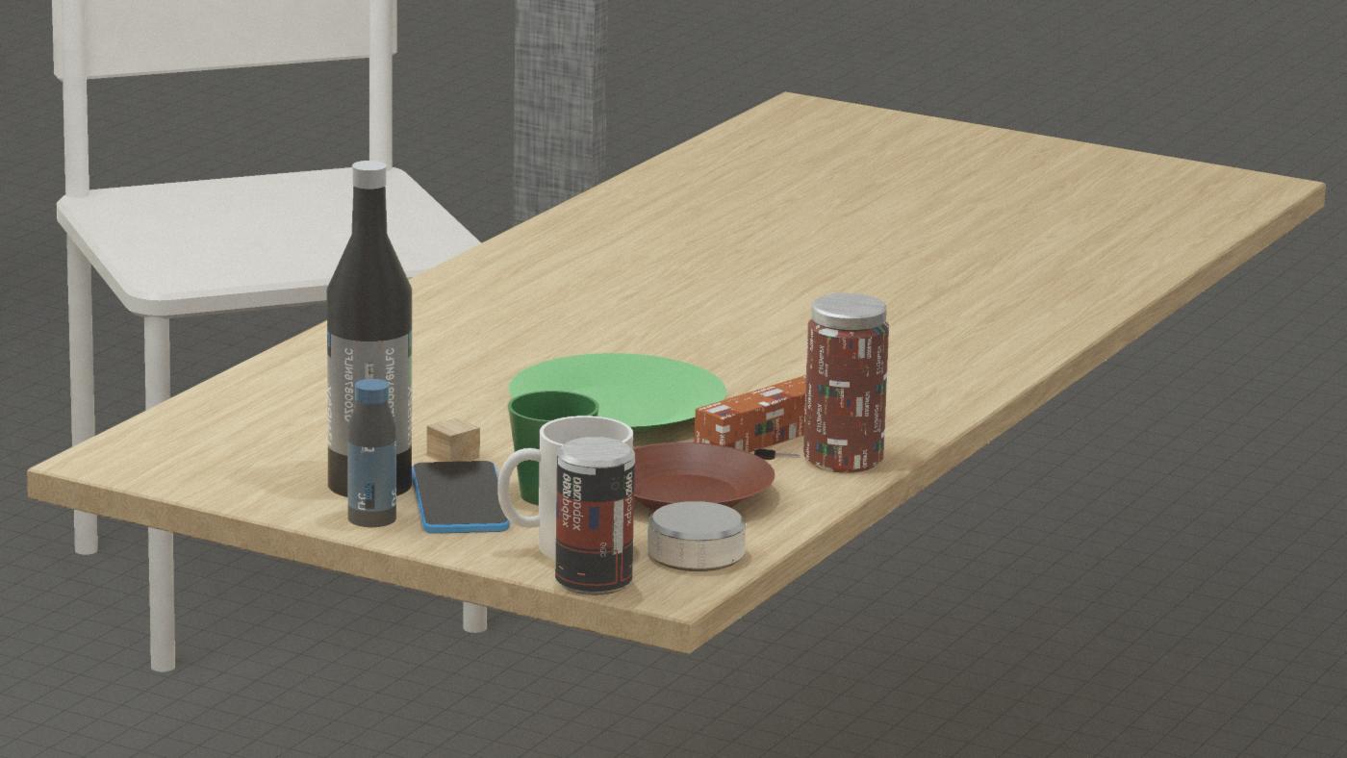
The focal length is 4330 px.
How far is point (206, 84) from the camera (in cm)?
735.4
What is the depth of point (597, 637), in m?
5.134
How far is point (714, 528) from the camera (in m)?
3.740
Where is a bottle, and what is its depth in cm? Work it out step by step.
Location: (368, 327)
Endpoints: (327, 328), (411, 328)
Span in the image = 411 − 327 = 84 px
Real span ≈ 7.4 cm
Depth = focal length × real span ÷ span in the image = 4330 × 7.4 ÷ 84 = 381.5 cm
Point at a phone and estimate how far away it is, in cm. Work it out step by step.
Location: (458, 496)
Endpoints: (416, 498), (497, 496)
Span in the image = √((497 − 416)² + (498 − 496)²) = 81 px
Real span ≈ 7.2 cm
Depth = focal length × real span ÷ span in the image = 4330 × 7.2 ÷ 81 = 384.9 cm
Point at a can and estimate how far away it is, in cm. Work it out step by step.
Location: (595, 516)
Endpoints: (593, 595), (596, 437)
Span in the image = √((596 − 593)² + (595 − 437)²) = 158 px
Real span ≈ 13.4 cm
Depth = focal length × real span ÷ span in the image = 4330 × 13.4 ÷ 158 = 367.2 cm
